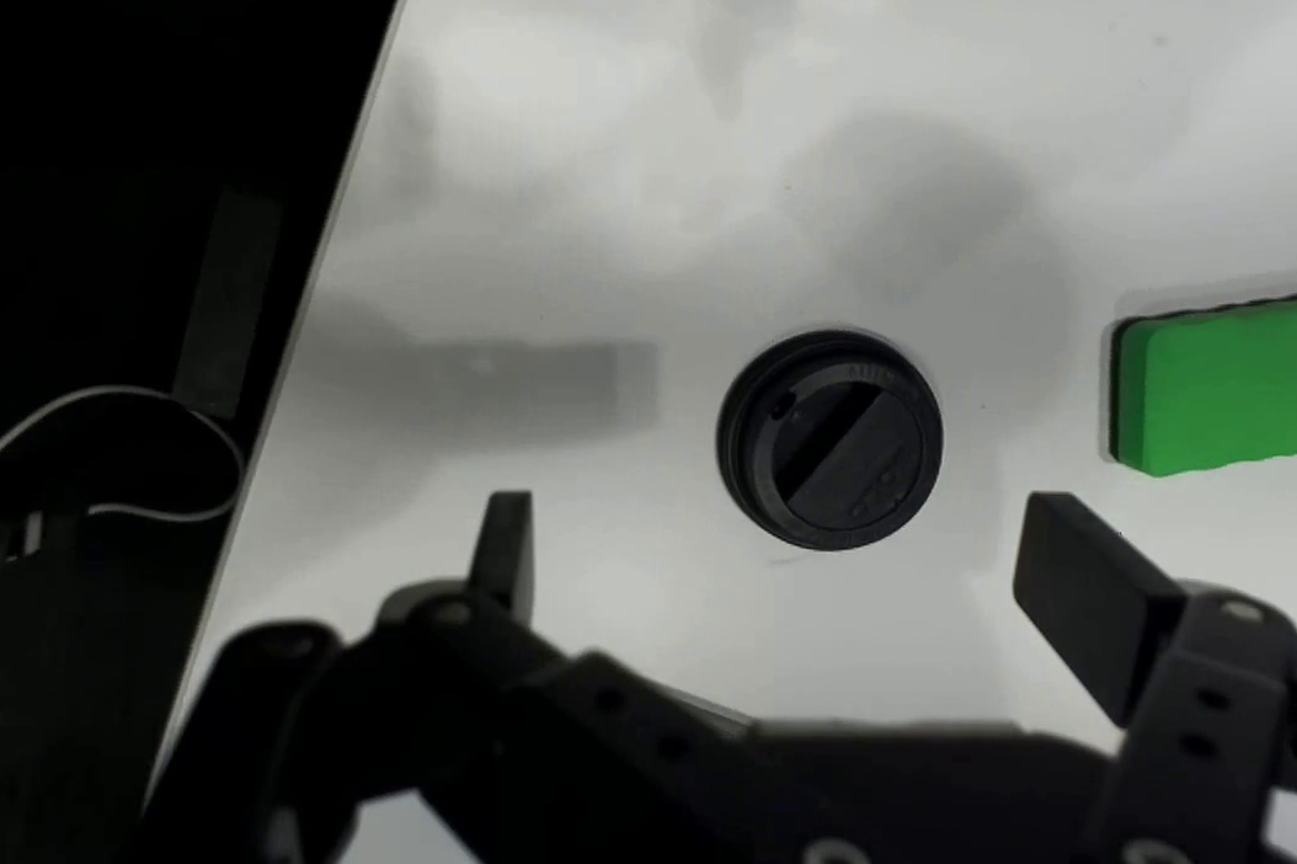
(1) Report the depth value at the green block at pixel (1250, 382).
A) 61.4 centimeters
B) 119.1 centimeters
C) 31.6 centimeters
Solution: C) 31.6 centimeters
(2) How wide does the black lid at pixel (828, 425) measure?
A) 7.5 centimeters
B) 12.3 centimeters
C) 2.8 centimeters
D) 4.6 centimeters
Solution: A) 7.5 centimeters
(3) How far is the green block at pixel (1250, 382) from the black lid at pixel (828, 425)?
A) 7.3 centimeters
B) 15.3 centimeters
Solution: B) 15.3 centimeters
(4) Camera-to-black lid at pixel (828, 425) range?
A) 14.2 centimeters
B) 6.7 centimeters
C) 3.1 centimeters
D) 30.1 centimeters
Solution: D) 30.1 centimeters
